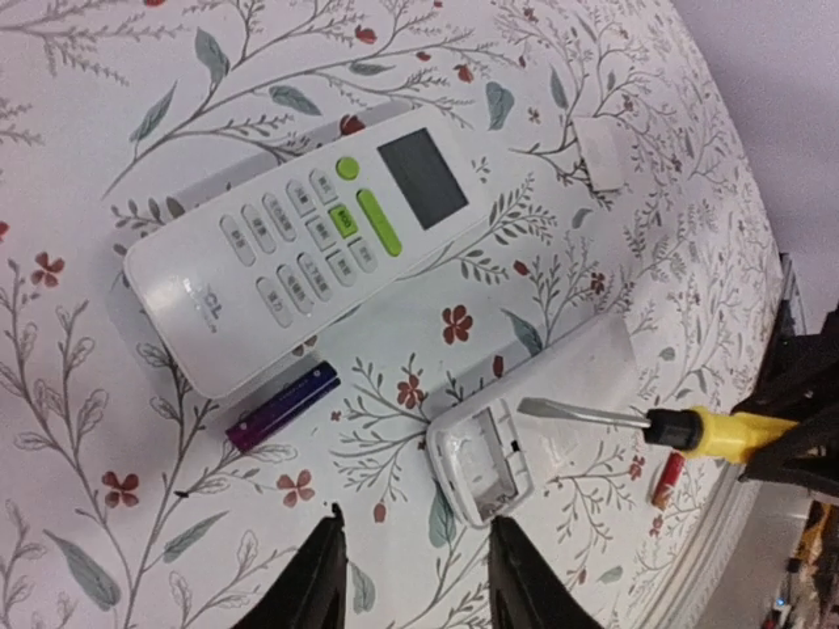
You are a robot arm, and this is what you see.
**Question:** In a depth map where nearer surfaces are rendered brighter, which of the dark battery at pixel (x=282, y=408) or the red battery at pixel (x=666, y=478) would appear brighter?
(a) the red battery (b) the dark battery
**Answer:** b

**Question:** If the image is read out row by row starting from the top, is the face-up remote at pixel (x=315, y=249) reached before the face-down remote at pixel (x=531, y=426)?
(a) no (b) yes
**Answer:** b

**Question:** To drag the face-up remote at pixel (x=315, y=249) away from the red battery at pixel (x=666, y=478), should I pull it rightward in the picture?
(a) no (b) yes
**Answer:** a

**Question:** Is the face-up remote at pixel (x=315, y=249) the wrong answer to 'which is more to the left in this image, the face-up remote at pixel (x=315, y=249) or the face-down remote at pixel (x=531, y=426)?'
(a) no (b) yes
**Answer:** a

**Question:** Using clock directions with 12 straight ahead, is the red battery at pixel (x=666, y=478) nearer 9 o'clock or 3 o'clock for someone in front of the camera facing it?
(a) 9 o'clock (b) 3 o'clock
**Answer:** a

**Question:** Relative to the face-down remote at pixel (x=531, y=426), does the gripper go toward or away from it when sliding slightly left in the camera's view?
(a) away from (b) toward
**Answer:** a

